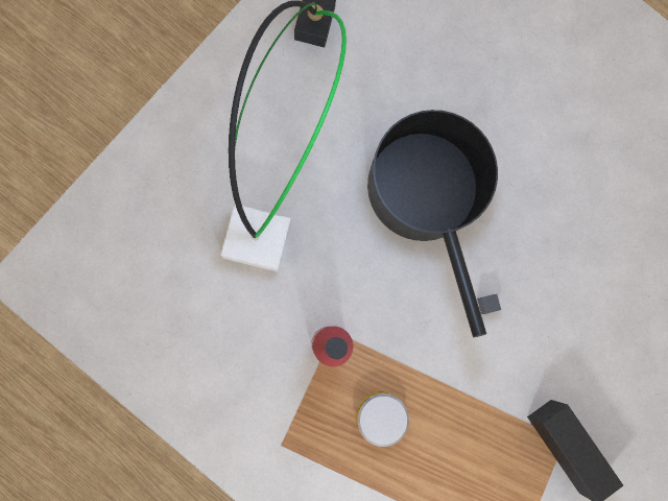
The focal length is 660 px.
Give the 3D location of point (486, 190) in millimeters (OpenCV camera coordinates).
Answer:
(252, -99, 1082)

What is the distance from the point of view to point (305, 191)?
1.142m

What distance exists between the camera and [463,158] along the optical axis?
3.804 feet

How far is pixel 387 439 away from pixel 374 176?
42.5 centimetres

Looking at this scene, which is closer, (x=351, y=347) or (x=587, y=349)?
(x=351, y=347)

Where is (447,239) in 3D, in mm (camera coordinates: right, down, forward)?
(178, -17, 1029)

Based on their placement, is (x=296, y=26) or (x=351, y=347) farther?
(x=296, y=26)

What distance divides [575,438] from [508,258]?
1.029 feet

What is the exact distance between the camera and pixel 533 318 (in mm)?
1136

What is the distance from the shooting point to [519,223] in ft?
3.788

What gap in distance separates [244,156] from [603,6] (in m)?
0.716

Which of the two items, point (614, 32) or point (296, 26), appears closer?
point (296, 26)

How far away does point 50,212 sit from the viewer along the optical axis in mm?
1115

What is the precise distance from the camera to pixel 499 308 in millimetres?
1107

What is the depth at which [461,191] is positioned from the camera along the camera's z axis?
45.36 inches

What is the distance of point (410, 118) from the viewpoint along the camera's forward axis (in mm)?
1062

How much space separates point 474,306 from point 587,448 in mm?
301
